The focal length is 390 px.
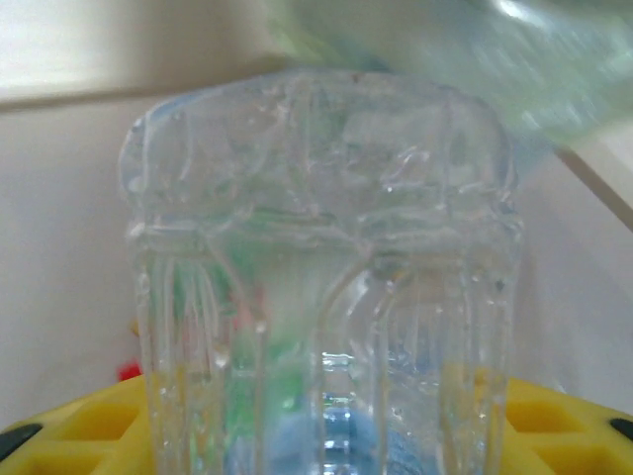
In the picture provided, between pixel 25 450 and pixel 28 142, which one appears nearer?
pixel 25 450

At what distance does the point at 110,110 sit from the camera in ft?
1.472

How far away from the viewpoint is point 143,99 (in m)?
0.471

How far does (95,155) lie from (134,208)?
3.27 inches

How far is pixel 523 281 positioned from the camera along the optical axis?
1.472 ft

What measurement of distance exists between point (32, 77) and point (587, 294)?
68.5cm

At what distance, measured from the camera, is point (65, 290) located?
327mm

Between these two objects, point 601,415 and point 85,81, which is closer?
point 601,415

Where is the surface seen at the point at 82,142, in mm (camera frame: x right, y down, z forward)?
(-252, -101, 414)

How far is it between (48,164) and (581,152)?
76.4cm

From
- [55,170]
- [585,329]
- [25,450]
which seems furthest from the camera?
[585,329]

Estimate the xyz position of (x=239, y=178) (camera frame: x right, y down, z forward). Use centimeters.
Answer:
(-3.7, -2.8, 18.9)

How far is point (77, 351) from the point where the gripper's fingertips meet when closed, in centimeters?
28.9

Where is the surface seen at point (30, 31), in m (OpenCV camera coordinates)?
(-0.290, -0.208, 0.390)

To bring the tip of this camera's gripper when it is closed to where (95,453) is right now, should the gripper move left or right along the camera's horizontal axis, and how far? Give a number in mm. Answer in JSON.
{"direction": "left", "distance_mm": 35}

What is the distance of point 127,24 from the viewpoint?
42.4cm

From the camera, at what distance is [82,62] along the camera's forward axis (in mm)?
436

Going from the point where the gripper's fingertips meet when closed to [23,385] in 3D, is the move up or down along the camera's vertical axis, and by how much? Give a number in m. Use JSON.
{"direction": "down", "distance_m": 0.074}

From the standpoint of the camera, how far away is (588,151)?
0.637 m

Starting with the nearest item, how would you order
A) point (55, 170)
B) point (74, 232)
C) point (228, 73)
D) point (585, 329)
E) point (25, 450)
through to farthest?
1. point (25, 450)
2. point (74, 232)
3. point (55, 170)
4. point (585, 329)
5. point (228, 73)

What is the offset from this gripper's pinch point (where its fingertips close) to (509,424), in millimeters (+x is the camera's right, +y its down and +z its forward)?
(29, -5, -32)

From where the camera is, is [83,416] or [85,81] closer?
[83,416]

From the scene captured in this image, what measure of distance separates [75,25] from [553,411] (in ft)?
1.679

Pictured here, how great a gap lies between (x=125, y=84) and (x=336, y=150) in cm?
39.6

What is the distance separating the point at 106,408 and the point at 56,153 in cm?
42.0

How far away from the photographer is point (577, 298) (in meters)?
0.454

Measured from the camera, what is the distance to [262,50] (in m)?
0.525
